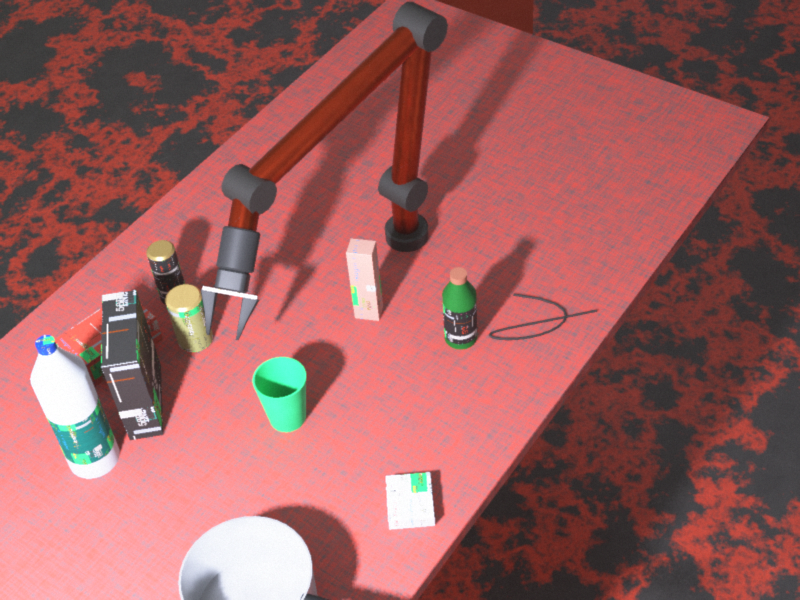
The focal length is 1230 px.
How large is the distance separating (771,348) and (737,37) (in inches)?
53.85

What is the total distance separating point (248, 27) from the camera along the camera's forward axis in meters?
4.395

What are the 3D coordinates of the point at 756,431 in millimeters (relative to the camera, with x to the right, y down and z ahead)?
(898, 331, 3107)

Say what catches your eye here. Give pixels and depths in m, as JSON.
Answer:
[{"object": "box", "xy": [365, 279], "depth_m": 2.227}]

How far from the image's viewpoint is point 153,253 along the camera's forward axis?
227.5 centimetres

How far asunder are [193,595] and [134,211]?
6.825 ft

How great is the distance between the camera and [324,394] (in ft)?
7.219

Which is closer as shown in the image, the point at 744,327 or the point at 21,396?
the point at 21,396

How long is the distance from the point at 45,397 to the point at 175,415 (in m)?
0.297

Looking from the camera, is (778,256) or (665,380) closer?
(665,380)

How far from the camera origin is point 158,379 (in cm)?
220.9

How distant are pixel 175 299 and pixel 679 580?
1.386 meters

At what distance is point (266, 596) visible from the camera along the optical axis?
1.935 m

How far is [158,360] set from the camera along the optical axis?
224.6 cm

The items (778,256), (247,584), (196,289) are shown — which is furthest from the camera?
(778,256)

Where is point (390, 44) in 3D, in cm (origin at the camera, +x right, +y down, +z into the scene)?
(-1.6, -43.8, 211.6)

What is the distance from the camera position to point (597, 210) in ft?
8.094

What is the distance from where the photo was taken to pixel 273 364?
212.2 centimetres
